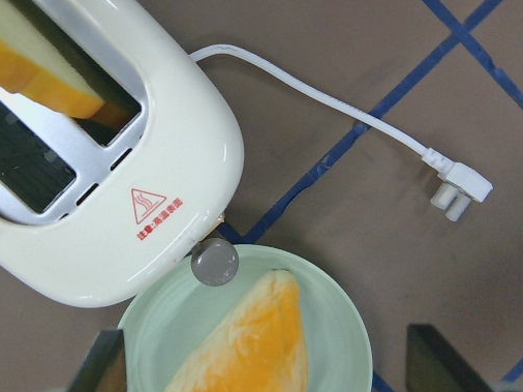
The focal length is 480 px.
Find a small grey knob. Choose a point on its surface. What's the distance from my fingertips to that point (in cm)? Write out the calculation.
Where the fingertips would meet: at (262, 338), depth ≈ 16.0 cm
Small grey knob: at (215, 259), depth ≈ 23.8 cm
Ahead = object depth − fingertip depth = 23.8 − 16.0 = 7.8 cm
Right of the fingertips ≈ -1.8 cm
Down from the fingertips ≈ -1.1 cm
Straight-line distance = √(ahead² + right² + down²) = √(7.8² + (-1.8)² + (-1.1)²) = 8.1 cm
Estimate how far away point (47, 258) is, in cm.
21.1
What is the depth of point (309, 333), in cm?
37.3
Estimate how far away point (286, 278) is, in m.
0.353
